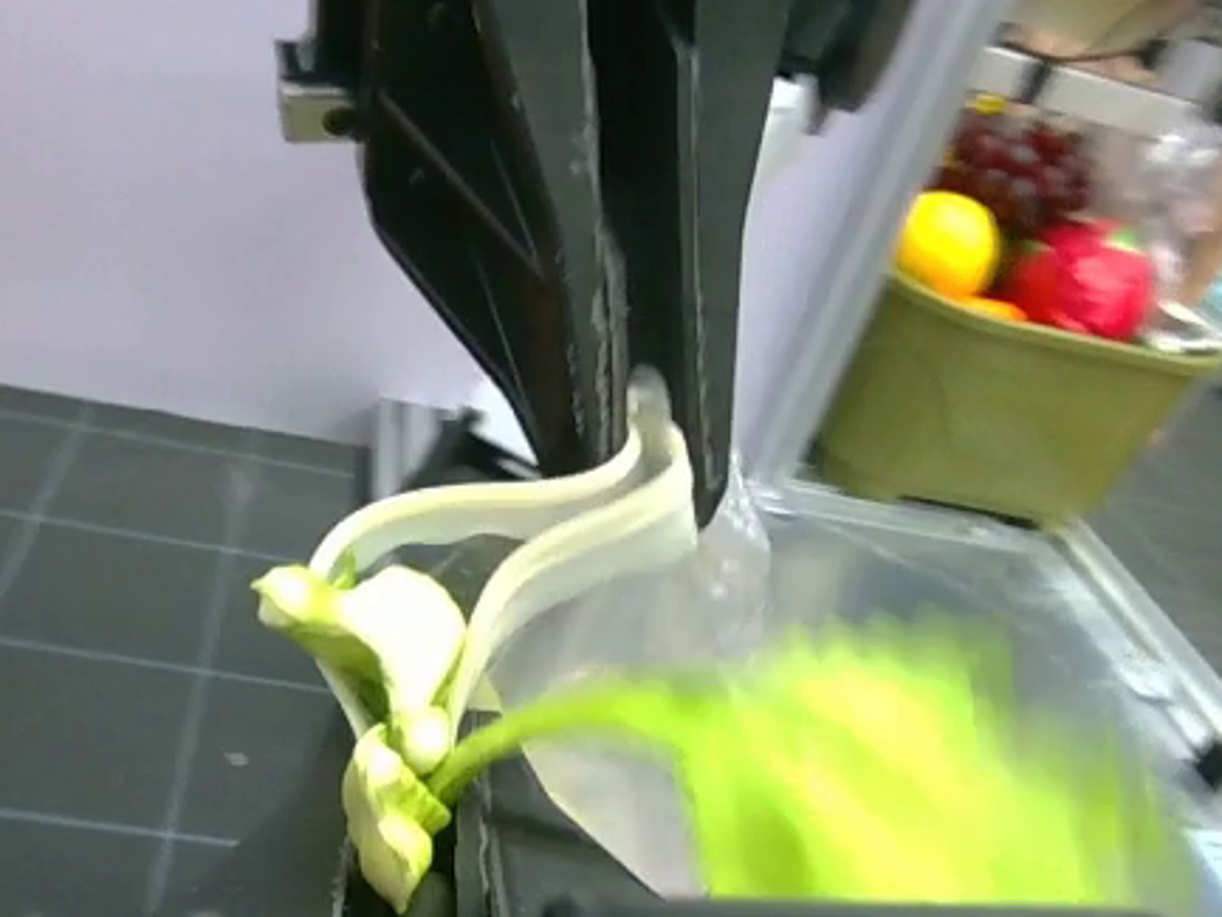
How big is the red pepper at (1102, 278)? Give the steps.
Physical span ≈ 9.3 cm
Opposite edges: (1018, 260), (1153, 290)
Apparent span = √((1153 − 1018)² + (290 − 260)²) = 138 px
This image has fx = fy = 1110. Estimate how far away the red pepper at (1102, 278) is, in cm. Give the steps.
Distance from the camera = focal length × physical span / apparent span = 1110 × 9.3 / 138 = 74.8 cm
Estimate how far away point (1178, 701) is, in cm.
72.4
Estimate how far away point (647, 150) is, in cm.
15.7
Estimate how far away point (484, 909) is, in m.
0.081
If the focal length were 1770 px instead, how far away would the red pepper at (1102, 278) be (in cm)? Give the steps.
Distance from the camera = focal length × physical span / apparent span = 1770 × 9.3 / 138 = 119.3 cm
